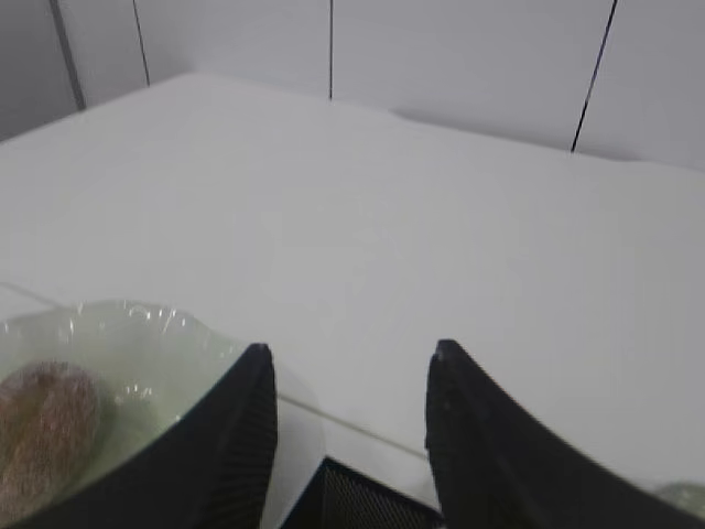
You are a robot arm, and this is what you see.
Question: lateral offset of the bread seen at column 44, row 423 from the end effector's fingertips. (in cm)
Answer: 16.6 cm to the left

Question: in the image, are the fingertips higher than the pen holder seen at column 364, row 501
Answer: yes

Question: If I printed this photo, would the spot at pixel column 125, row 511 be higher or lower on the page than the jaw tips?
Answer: lower

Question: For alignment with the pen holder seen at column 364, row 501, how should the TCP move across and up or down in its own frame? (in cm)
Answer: 0.7 cm to the right; 12.8 cm down

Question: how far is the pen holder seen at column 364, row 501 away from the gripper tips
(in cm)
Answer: 14.6 cm

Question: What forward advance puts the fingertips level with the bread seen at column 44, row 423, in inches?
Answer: 5.4 in

